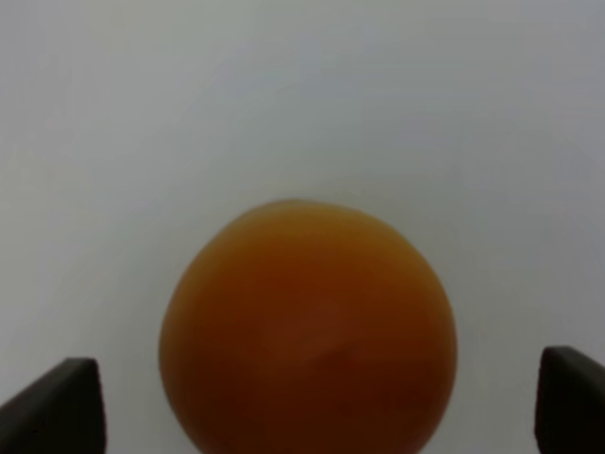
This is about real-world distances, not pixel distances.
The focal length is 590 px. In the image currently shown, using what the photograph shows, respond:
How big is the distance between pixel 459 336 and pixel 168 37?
113mm

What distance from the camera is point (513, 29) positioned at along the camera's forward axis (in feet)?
0.501

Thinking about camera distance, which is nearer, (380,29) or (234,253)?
(234,253)

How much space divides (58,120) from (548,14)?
12.5 centimetres

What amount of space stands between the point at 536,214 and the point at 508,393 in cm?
5.4

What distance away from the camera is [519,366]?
176mm

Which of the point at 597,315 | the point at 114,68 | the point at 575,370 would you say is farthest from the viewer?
the point at 597,315

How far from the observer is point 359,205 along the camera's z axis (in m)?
0.159

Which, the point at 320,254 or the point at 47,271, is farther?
the point at 47,271

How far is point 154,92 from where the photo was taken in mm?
149

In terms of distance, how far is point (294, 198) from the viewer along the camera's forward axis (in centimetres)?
15.7

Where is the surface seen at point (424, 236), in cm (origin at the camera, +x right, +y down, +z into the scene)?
(3.3, 0.3, 16.3)

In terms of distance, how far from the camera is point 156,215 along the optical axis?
0.512 feet

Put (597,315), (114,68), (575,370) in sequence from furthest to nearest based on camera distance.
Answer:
(597,315)
(114,68)
(575,370)

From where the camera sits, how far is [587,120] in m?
0.159

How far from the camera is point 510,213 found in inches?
6.44

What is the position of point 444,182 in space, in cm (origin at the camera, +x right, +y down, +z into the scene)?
(3.8, -1.2, 16.0)

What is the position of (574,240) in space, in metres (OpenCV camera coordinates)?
(0.075, 0.004, 0.167)

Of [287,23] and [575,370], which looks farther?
[287,23]

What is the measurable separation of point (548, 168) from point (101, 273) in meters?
0.122

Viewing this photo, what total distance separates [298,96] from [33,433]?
9.7cm

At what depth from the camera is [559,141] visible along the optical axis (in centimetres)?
16.0
